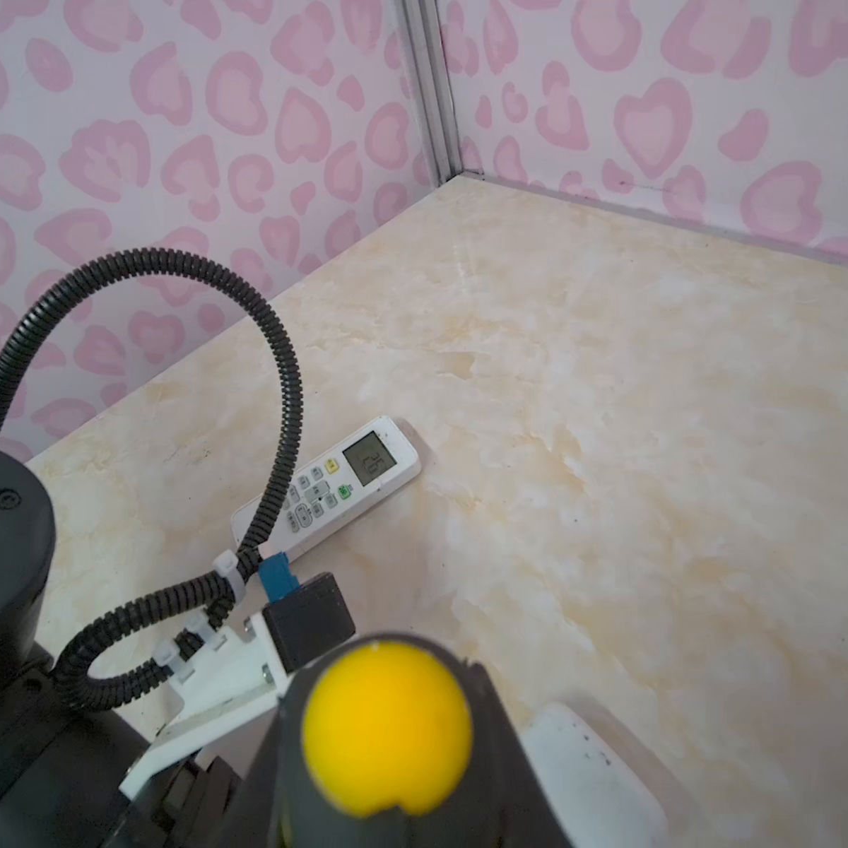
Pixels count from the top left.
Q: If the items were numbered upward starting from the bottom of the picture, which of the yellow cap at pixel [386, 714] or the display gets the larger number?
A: The display
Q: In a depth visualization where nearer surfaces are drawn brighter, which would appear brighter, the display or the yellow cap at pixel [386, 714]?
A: The yellow cap
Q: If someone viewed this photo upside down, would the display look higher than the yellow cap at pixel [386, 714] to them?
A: No
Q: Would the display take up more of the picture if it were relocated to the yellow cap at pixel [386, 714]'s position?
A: Yes
